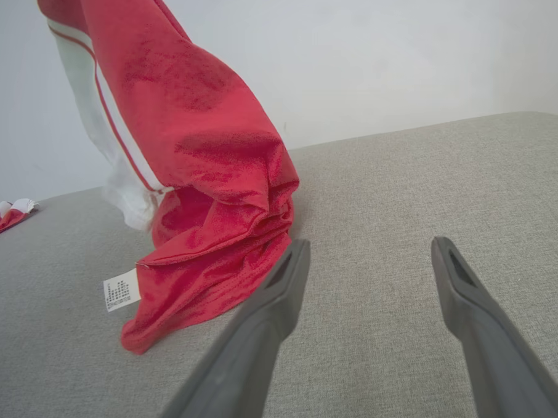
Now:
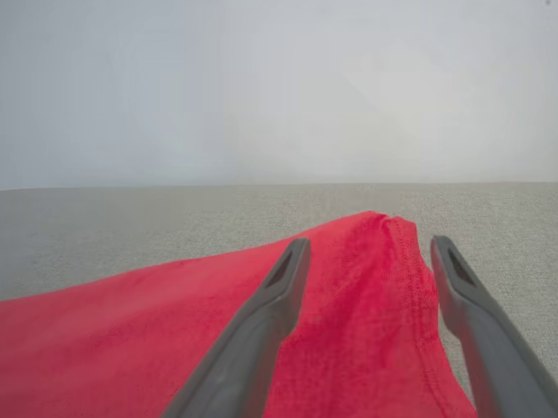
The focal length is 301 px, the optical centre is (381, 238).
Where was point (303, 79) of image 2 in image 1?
[286, 69]
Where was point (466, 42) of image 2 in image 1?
[407, 18]
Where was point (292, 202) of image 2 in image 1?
[291, 153]
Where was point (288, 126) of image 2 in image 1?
[279, 111]
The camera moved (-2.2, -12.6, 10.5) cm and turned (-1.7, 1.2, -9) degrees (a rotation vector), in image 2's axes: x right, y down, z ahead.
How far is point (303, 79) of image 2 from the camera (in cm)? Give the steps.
In image 1: (286, 69)
Lens distortion: small
With the camera's turn undone = (286, 69) rotated by (1.7, -1.2, 9) degrees = (306, 42)
Shift in y = 42 - 79 = -37 px
Pixels from centre = 42 - 238 = -196 px
Depth = (focal length × move down - pixels from centre × move ahead) / shift = (301 × (-12.6) - (-196) × 10.5) / (-37) = (-3792.6 - (-2058)) / (-37) = -1734.6 / (-37) = 46.9 cm
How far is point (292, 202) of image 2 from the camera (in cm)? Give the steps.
In image 1: (291, 153)
Lens distortion: small
With the camera's turn undone = (291, 153) rotated by (1.7, -1.2, 9) degrees = (299, 129)
Shift in y = 129 - 202 = -73 px
Pixels from centre = 129 - 238 = -109 px
Depth = (focal length × move down - pixels from centre × move ahead) / shift = (301 × (-12.6) - (-109) × 10.5) / (-73) = (-3792.6 - (-1144.5)) / (-73) = -2648.1 / (-73) = 36.3 cm
